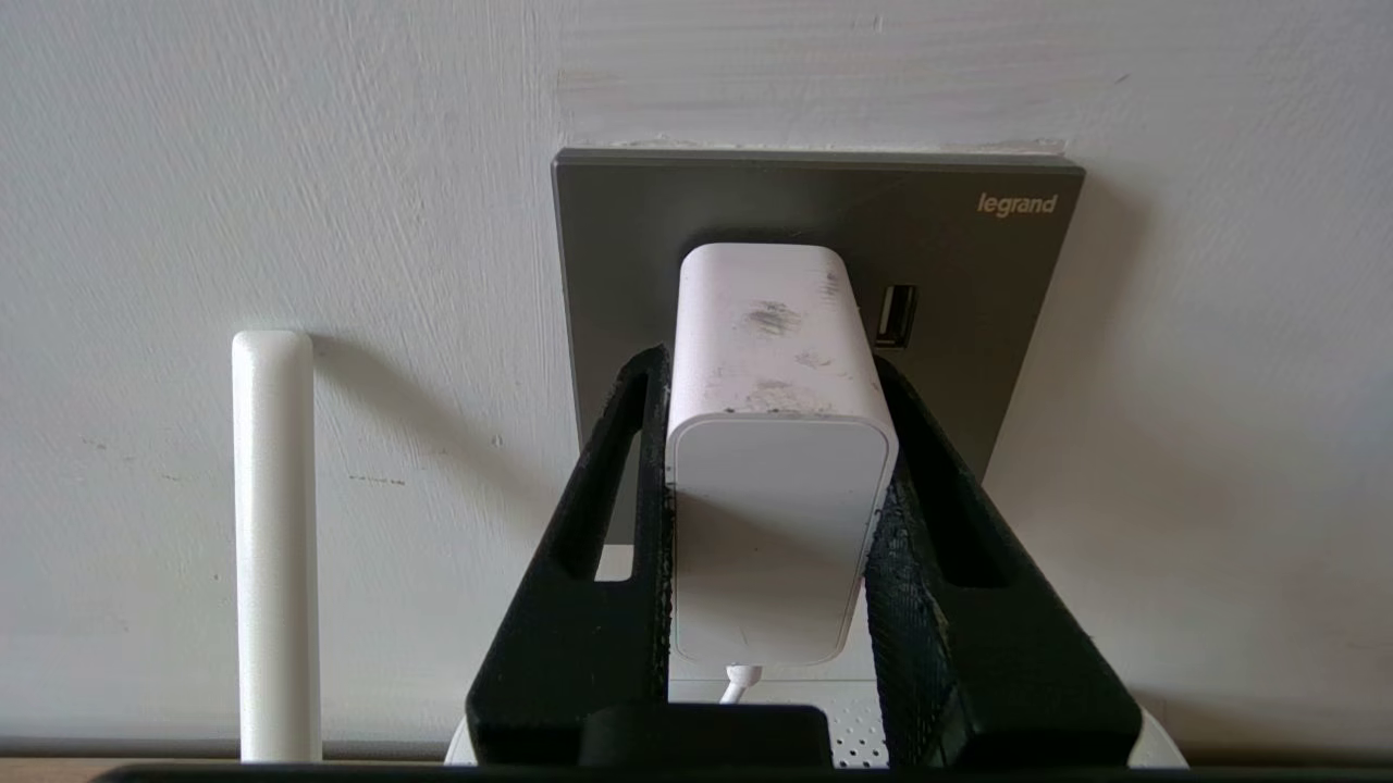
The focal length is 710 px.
Would you mind estimating how wide the white adapter is? Round it.

3 centimetres

Need the farther of the dark grey wall socket and the white adapter from the camera.

the dark grey wall socket

Can you estimate how far the white adapter is from the dark grey wall socket? Round it.

5 centimetres

